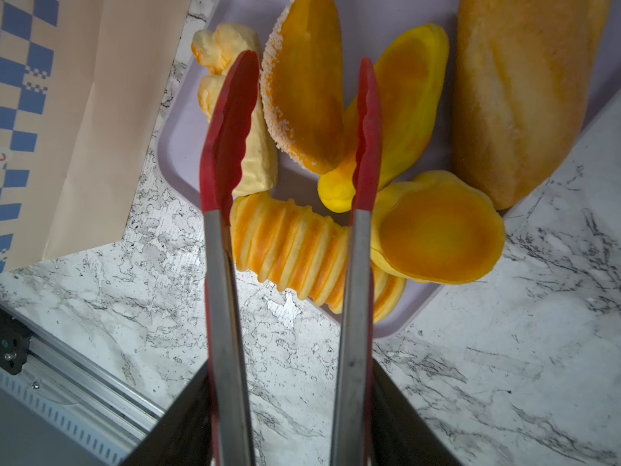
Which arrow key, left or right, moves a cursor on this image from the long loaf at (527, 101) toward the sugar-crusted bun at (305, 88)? Left.
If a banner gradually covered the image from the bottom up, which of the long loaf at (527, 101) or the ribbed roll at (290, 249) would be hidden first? The ribbed roll.
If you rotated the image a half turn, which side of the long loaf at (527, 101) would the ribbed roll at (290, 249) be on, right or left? Right.
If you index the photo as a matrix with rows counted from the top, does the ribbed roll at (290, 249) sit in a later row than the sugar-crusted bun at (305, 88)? Yes.
